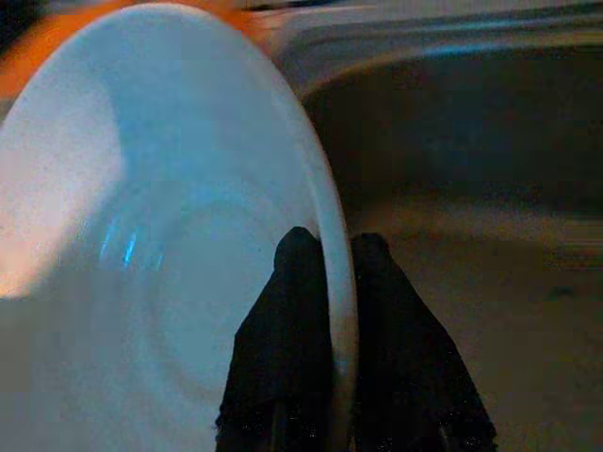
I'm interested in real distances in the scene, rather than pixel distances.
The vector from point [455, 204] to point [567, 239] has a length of 9.8 cm.
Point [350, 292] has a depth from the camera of 6.9 cm.
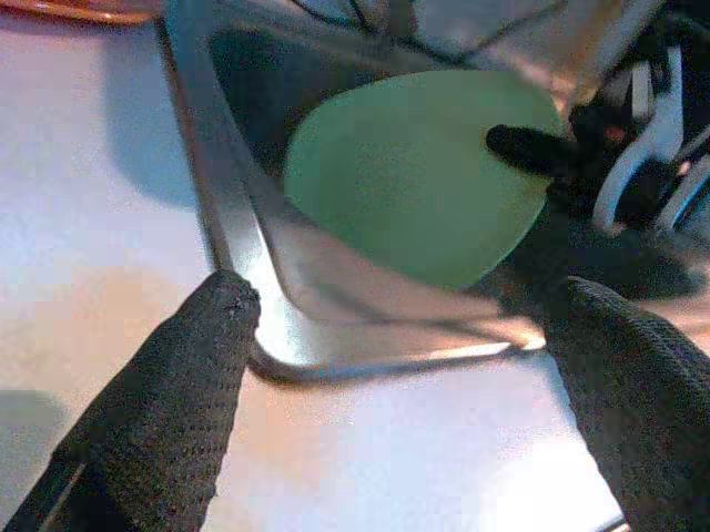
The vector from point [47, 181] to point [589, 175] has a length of 27.9 cm.
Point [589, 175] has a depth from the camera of 27.2 cm.
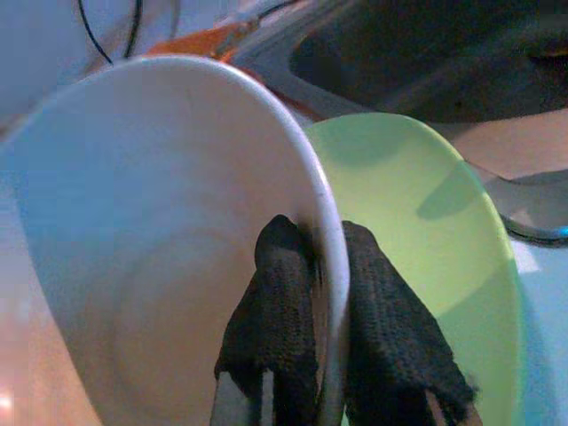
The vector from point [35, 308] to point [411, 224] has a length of 16.5 cm.
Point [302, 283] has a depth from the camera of 6.7 cm.
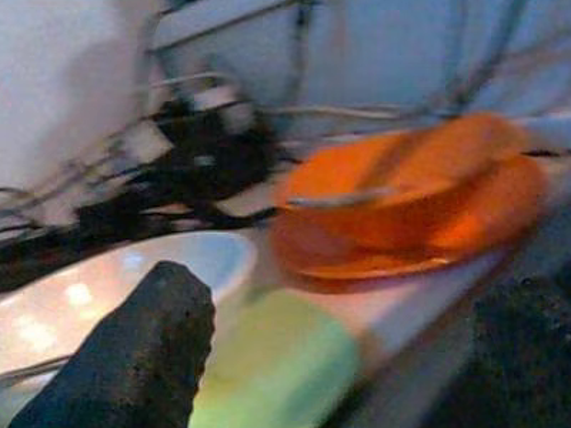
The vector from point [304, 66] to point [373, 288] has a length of 37.6 cm.
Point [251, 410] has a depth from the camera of 27.9 cm.
